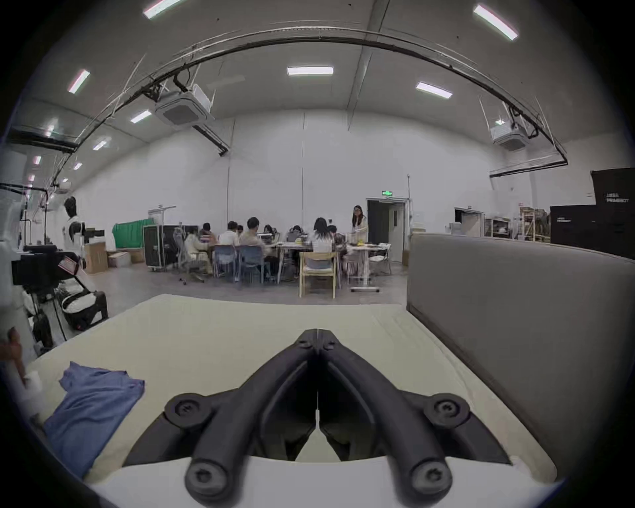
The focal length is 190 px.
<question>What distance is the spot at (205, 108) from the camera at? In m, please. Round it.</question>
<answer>Around 2.38 m.</answer>
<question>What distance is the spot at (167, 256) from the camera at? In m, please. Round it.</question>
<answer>Around 4.23 m.</answer>
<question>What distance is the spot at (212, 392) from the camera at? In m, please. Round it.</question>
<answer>Around 0.45 m.</answer>
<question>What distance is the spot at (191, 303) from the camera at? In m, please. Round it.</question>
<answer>Around 1.19 m.</answer>
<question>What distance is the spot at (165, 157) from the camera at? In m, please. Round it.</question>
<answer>Around 5.47 m.</answer>
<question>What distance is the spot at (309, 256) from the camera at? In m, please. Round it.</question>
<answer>Around 2.76 m.</answer>
